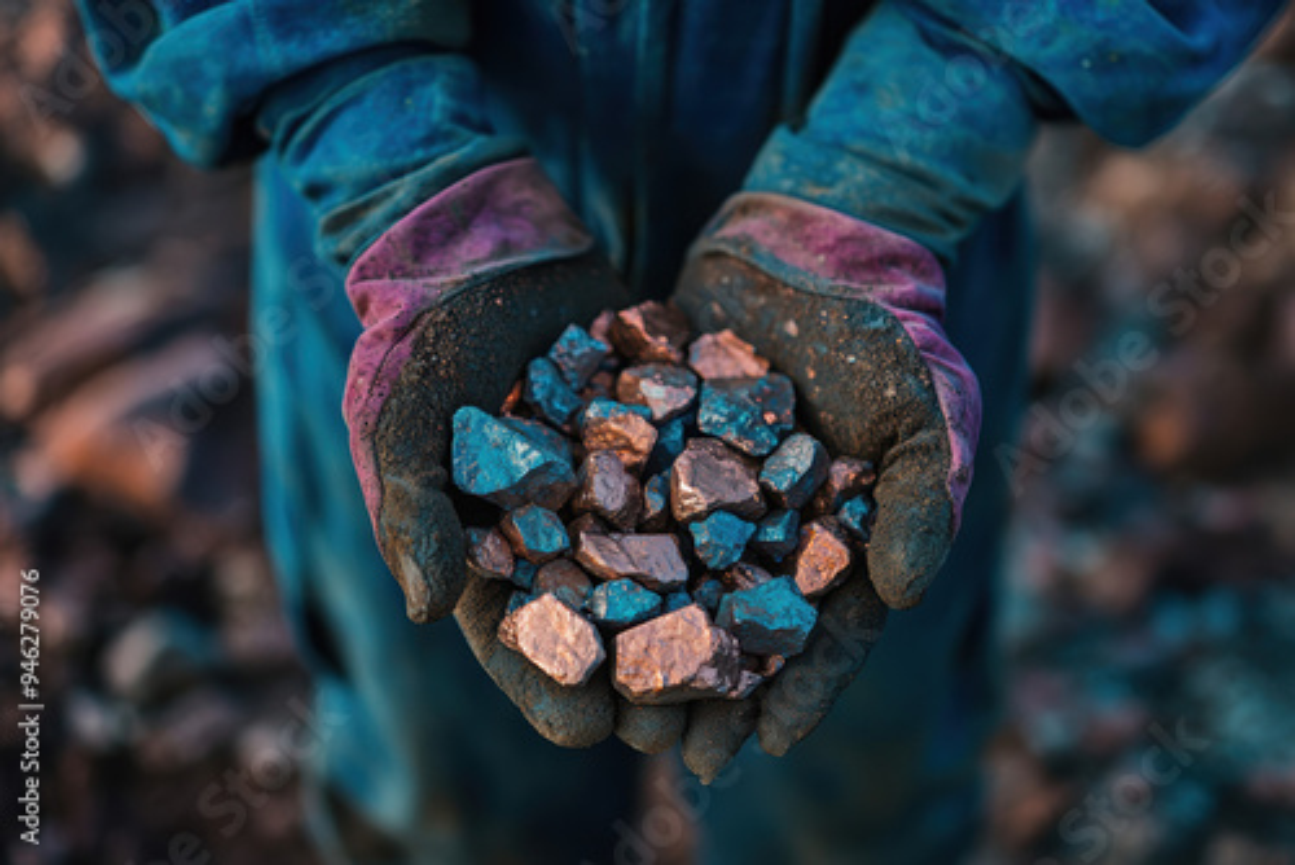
the glove cuff located at (441, 273) camera depth: 62.4 centimeters
distant one of point (312, 420), the copper ore chunk located at (677, 659): point (312, 420)
sensor-to-handful of ore distance: 62.3 centimeters
distance from camera to point (431, 286): 61.5 centimeters
depth of the dirty work glove located at (858, 410): 61.6 centimeters
point (498, 353) depth value: 62.3 centimeters
point-to-point distance the dirty work glove located at (858, 410)–the handful of ore located at (656, 511): 8.0 centimeters
